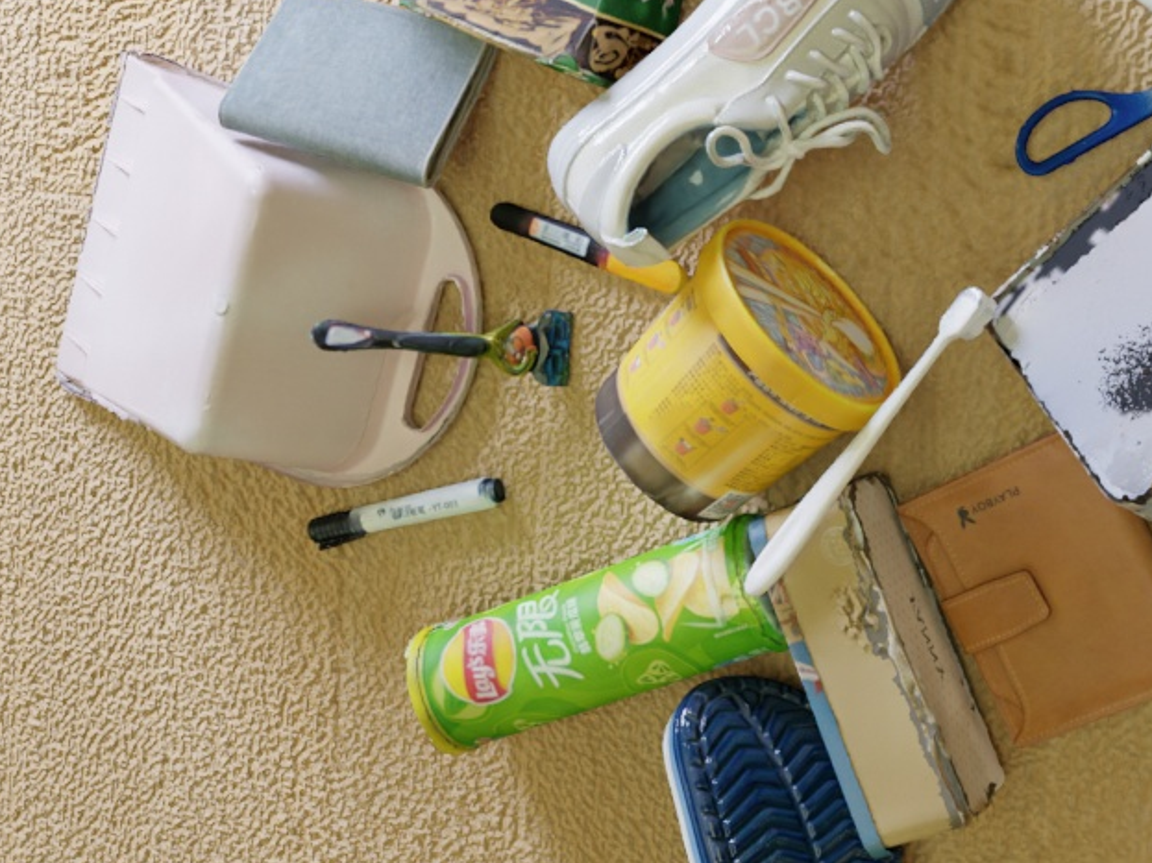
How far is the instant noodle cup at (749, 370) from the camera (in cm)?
83.8
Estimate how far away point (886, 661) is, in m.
0.791
